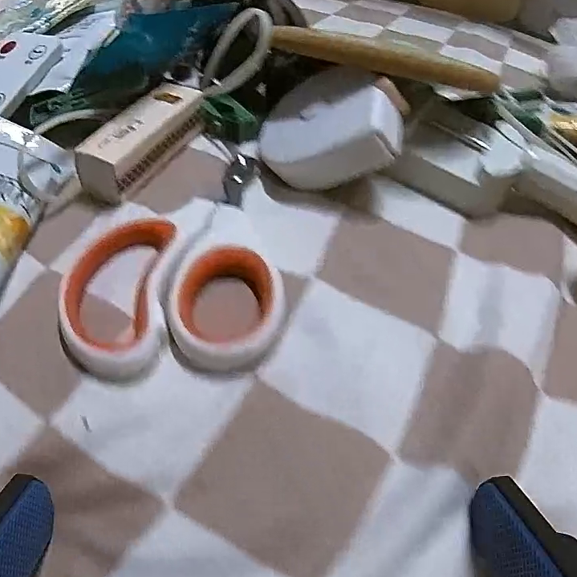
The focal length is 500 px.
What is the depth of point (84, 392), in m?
0.121
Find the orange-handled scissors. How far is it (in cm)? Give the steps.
Pixel: (205, 244)
Edge pixels: (60, 302), (265, 257)
Size in the image = √((265 − 60)² + (302 − 257)²) = 210 px
Real size ≈ 5.9 cm
Depth = focal length × real size / size in the image = 500 × 5.9 / 210 = 14.0 cm
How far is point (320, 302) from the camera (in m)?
0.139
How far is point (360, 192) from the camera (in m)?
0.169
